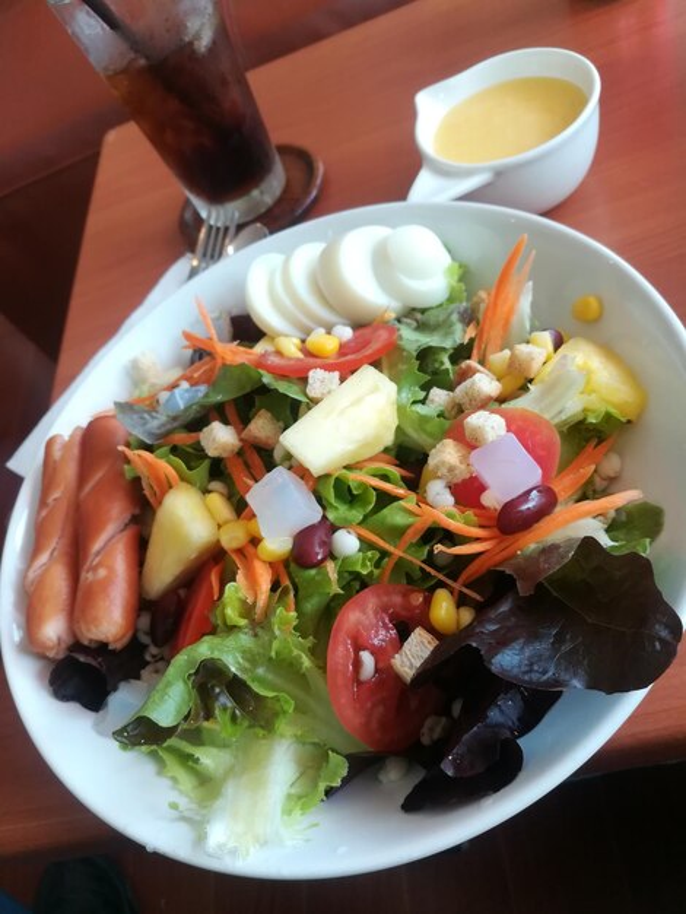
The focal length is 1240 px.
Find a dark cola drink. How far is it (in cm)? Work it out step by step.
Position in the image: (200, 114)
Opposite edges: (165, 54), (247, 193)
Size in pixels = √((247 - 165)² + (193 - 54)²) = 161 px
Real size ≈ 7.6 cm
Depth = focal length · real size / size in pixels = 1240 · 7.6 / 161 = 58.5 cm
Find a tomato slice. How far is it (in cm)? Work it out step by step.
Position in the image: (384, 688)
Opposite edges: (377, 584), (380, 751)
Size in pixels = √((380 - 377)² + (751 - 584)²) = 167 px
Real size ≈ 5.8 cm
Depth = focal length · real size / size in pixels = 1240 · 5.8 / 167 = 43.1 cm
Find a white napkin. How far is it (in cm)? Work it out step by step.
Position in the image: (50, 416)
Opposite edges: (9, 469), (187, 256)
Size in pixels = √((187 - 9)² + (469 - 256)²) = 278 px
Real size ≈ 13.6 cm
Depth = focal length · real size / size in pixels = 1240 · 13.6 / 278 = 60.7 cm
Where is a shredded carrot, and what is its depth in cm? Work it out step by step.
Position in the image: (543, 532)
Opposite edges: (457, 578), (638, 489)
Size in pixels = √((638 - 457)² + (578 - 489)²) = 202 px
Real size ≈ 7.1 cm
Depth = focal length · real size / size in pixels = 1240 · 7.1 / 202 = 43.6 cm
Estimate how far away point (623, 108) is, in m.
0.58
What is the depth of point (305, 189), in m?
0.63
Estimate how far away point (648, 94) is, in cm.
58.4
